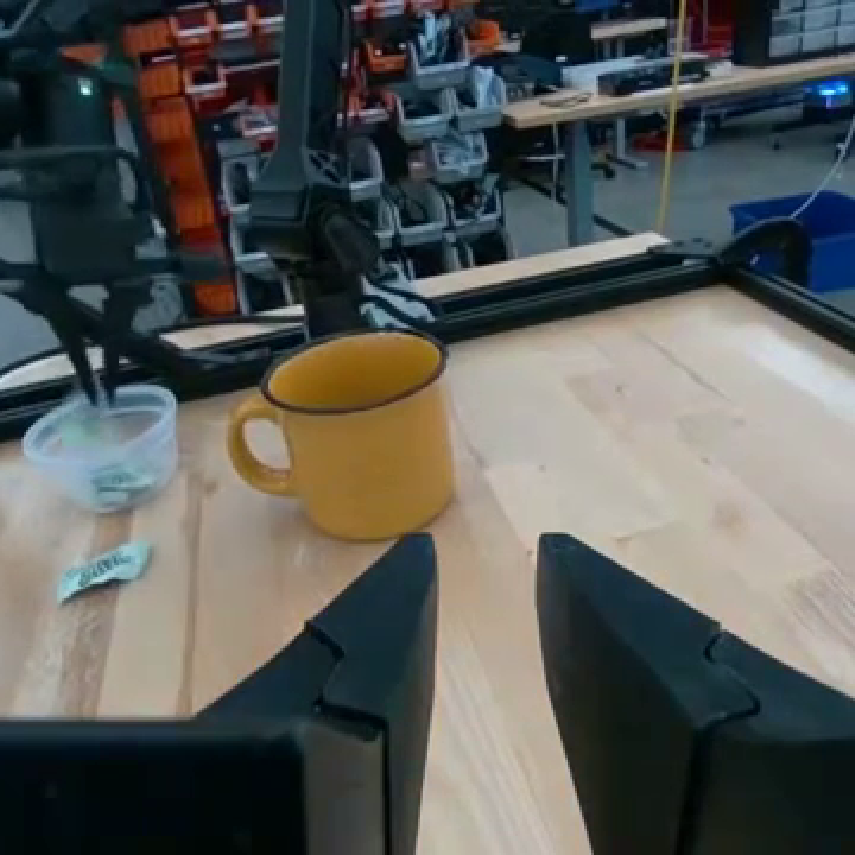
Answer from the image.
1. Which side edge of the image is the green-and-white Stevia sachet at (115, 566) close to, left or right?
left
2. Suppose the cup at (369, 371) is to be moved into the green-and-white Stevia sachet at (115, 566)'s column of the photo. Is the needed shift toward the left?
yes
